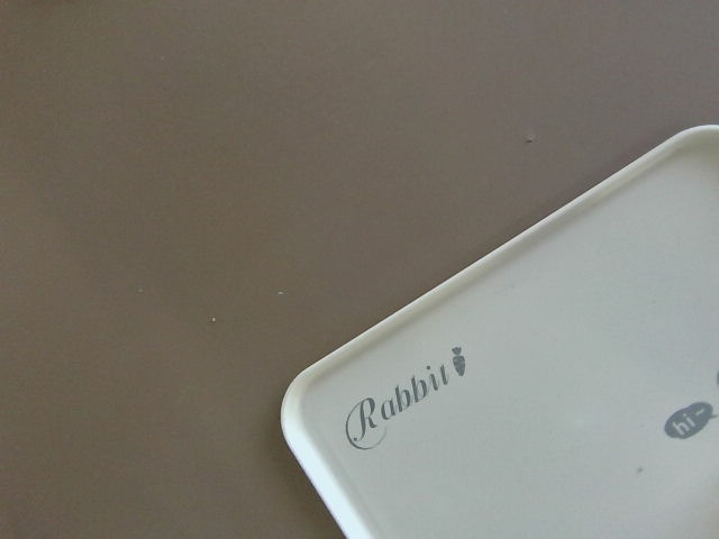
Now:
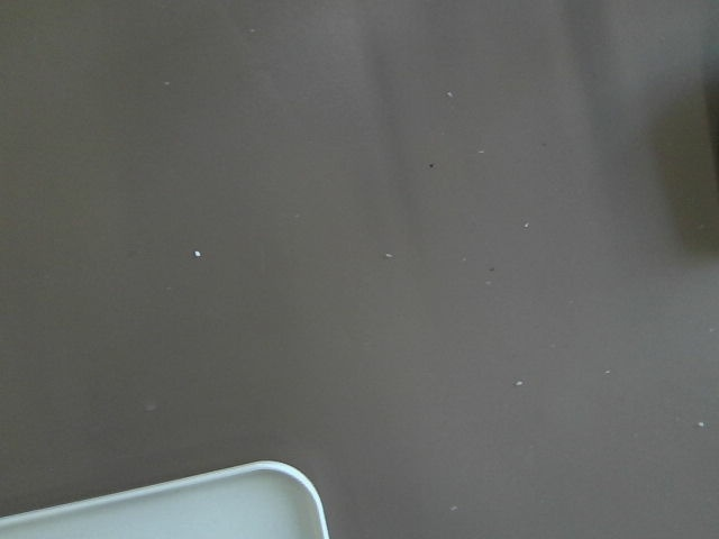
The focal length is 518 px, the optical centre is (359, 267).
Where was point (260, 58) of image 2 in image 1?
out of view
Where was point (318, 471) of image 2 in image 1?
out of view
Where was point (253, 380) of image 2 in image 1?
[626, 61]
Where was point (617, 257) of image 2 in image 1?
out of view
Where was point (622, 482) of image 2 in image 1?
out of view
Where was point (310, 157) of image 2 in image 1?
out of view
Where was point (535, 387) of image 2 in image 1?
out of view
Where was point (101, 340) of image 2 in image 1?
[457, 83]
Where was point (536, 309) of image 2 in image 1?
out of view
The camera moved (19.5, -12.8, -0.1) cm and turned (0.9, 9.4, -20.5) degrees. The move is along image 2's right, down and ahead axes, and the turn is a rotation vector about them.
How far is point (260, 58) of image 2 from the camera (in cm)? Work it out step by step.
Same point in image 1: out of view, so can't triangulate
Depth by eye ≈ 31.1 cm
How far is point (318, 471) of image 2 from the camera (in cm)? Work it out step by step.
Same point in image 1: out of view, so can't triangulate
Depth by eye ≈ 31.5 cm
